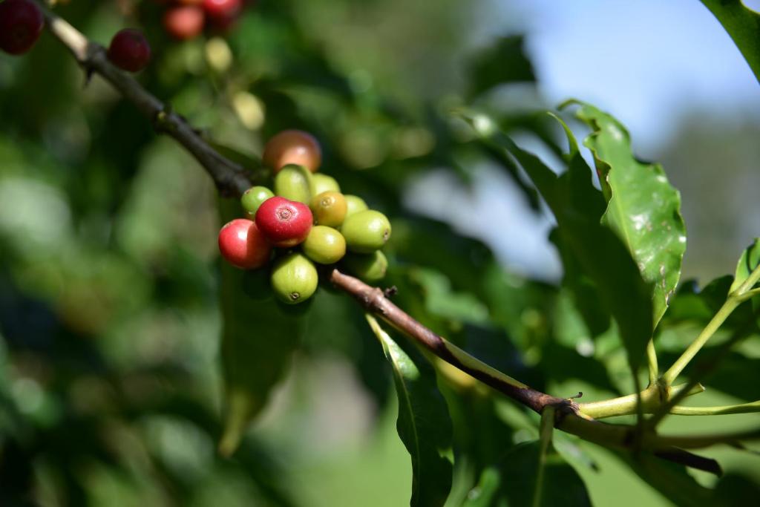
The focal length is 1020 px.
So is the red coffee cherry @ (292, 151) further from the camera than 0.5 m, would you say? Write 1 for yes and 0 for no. 0
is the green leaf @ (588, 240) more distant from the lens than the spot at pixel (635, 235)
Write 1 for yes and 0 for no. 0
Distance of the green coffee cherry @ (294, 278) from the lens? 0.26 m
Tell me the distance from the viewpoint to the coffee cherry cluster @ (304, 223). 0.25 m
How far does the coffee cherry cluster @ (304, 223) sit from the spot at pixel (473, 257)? 0.14 m
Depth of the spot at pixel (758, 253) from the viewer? 0.27 m
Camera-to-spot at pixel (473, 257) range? 0.38 m
